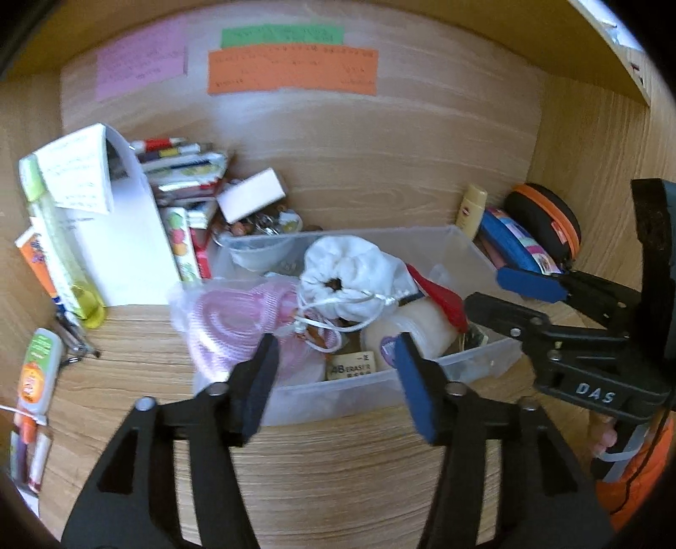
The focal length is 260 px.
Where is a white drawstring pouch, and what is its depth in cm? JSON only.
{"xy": [353, 281], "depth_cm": 16.2}
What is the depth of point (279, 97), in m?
0.258
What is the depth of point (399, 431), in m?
0.178
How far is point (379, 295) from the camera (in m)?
0.162
